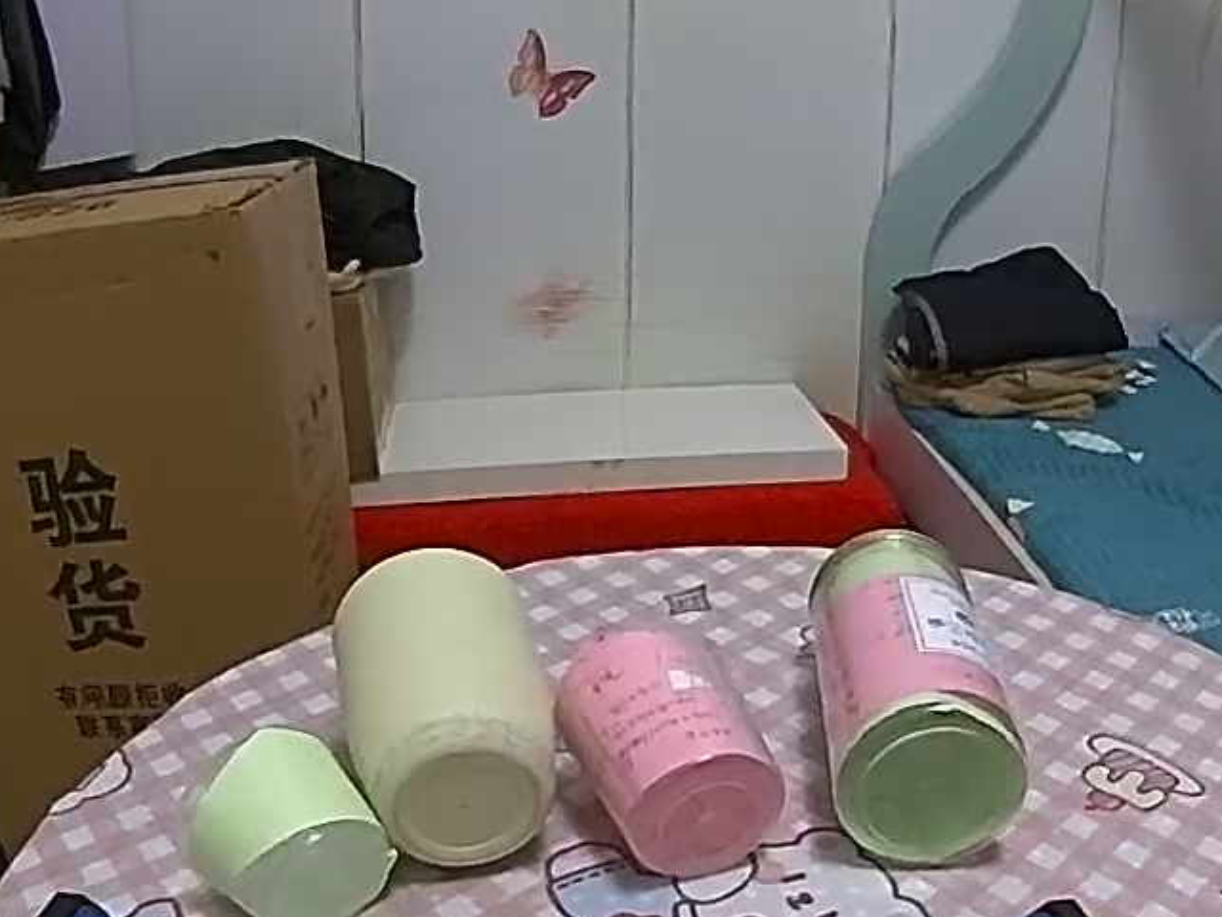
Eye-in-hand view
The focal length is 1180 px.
Q1. Moving the pink cup at [663, 740] horizontally to reach the green cup at [293, 843]: right or left?
A1. left

Q2. Judging by the image, which way, down or up, should the cardboard box at [356, 318] go to reach the pink cup at [663, 740]?
A2. down

Q3. Judging by the image, which way, down or up, should the cardboard box at [356, 318] go to reach the green cup at [293, 843]?
A3. down

Q4. Horizontally in the photo, is the path from the cardboard box at [356, 318] to the pink cup at [663, 740] to the right or to the left?
A4. right

Q5. depth check: moving the green cup at [293, 843] to the cardboard box at [356, 318], does it go closer to the camera or farther from it?
A5. farther

